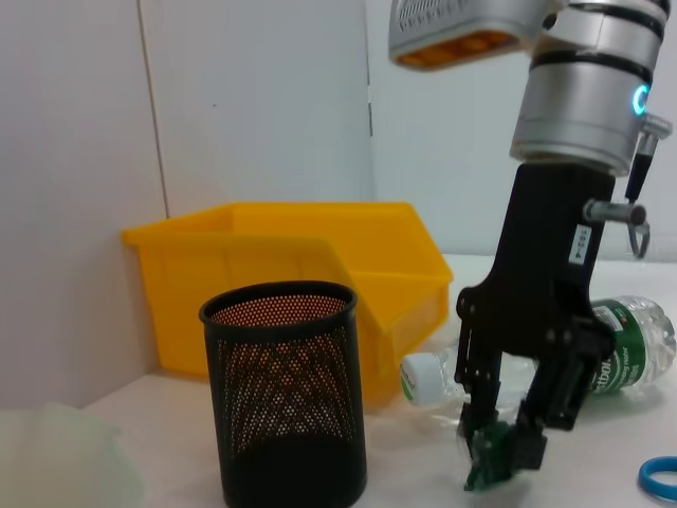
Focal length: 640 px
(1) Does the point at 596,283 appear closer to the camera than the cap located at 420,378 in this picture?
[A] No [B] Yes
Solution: [A] No
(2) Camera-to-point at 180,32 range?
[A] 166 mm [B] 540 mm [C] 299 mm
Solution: [B] 540 mm
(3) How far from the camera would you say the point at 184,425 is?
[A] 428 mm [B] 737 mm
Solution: [A] 428 mm
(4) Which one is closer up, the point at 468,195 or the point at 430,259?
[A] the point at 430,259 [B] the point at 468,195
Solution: [A] the point at 430,259
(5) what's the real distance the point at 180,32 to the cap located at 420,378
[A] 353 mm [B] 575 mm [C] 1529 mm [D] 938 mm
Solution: [A] 353 mm
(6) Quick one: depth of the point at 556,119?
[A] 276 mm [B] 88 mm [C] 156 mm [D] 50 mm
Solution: [A] 276 mm
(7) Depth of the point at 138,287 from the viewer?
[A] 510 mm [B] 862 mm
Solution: [A] 510 mm
